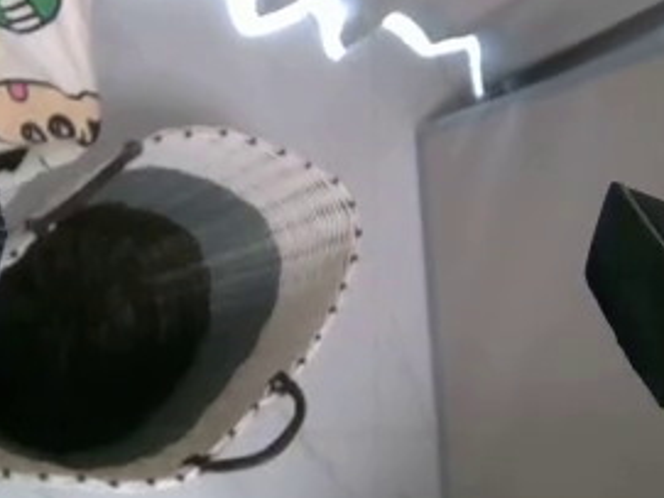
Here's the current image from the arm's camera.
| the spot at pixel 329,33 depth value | 155 cm |
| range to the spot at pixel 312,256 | 101 cm |
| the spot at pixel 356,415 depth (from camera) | 146 cm |
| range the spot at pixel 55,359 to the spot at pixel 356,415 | 56 cm |
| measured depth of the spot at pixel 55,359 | 116 cm |
